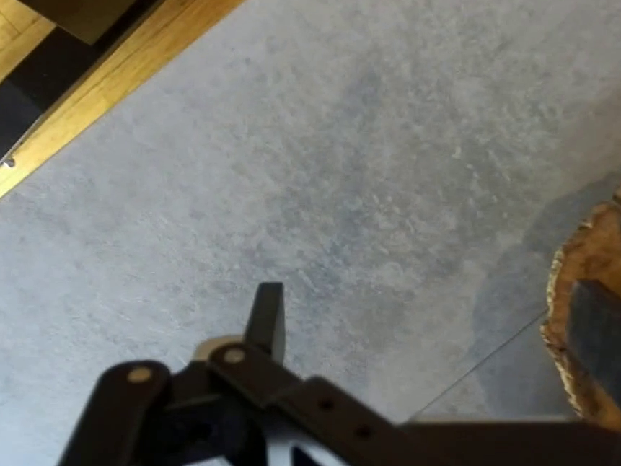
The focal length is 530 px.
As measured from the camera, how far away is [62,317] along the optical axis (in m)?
0.26

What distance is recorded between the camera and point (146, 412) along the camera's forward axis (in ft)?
0.32

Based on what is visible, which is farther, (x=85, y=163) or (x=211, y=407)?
(x=85, y=163)

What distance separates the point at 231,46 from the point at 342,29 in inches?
2.07

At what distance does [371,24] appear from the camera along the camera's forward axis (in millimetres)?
251

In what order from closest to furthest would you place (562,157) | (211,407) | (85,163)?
(211,407) → (85,163) → (562,157)

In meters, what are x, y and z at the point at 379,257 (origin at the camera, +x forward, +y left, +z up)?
(0.271, -0.036, -0.013)

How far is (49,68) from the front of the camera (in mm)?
872

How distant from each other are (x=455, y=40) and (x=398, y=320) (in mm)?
144

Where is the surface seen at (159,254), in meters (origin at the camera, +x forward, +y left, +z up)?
(0.259, 0.073, -0.010)

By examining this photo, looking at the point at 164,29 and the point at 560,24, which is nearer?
the point at 560,24

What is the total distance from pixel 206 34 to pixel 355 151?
0.09 metres

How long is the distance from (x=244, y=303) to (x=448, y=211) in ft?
0.38

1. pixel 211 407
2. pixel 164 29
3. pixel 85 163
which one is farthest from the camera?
pixel 164 29

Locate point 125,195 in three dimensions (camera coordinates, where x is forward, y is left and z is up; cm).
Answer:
(25.2, 8.7, 1.8)

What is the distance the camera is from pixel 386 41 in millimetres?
253

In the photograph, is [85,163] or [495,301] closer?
[85,163]

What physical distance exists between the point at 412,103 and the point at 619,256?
4.74 inches

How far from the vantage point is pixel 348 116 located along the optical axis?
0.843ft

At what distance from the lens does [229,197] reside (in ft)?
0.84

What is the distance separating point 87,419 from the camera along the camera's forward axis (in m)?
0.10

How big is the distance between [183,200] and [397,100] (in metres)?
0.11

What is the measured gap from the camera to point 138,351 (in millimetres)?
266
